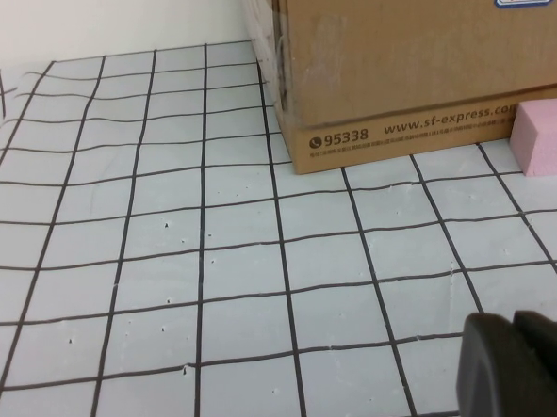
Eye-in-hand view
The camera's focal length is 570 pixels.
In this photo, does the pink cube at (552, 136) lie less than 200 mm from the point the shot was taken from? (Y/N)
N
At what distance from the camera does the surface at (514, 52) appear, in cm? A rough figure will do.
35
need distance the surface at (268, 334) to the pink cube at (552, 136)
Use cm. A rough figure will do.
21
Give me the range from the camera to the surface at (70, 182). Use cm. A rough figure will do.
42
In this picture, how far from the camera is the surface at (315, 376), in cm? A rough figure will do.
28
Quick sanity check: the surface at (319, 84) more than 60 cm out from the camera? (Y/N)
N
